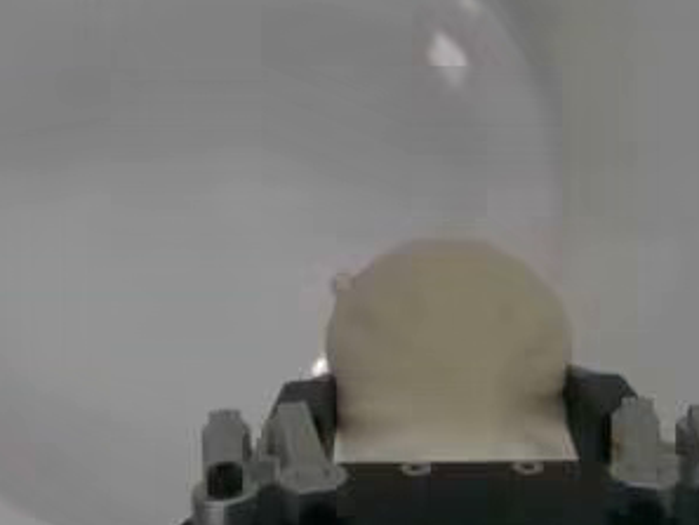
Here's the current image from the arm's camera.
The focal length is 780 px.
hey which is further back, the surface at (624, 326) or the surface at (50, 380)
The surface at (624, 326).

hey which is further back, the surface at (76, 22) or the surface at (556, 257)
The surface at (556, 257).

hey which is further back, the surface at (321, 163) or the surface at (420, 519)
The surface at (321, 163).

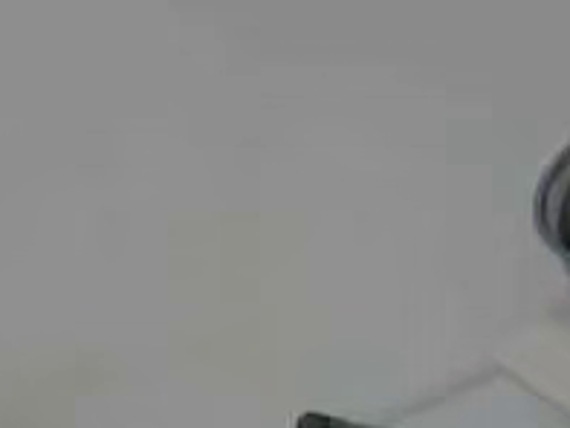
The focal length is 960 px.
hey which is further back, the surface at (389, 371) or the surface at (114, 4)
The surface at (389, 371).

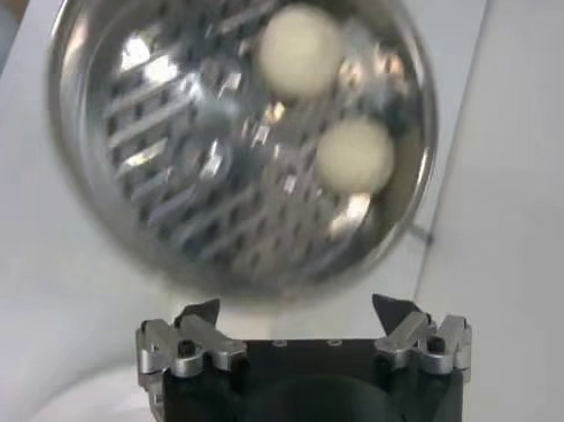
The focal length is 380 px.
hey which is further back, the surface at (55, 302) or the surface at (352, 231)
The surface at (55, 302).

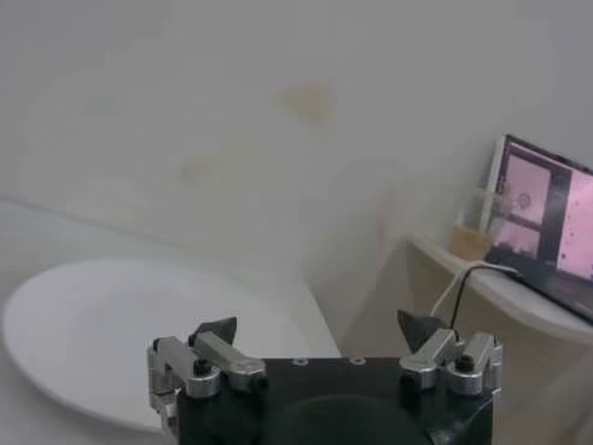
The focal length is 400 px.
hey which is further back, the surface at (185, 246) or the surface at (60, 415)
The surface at (185, 246).

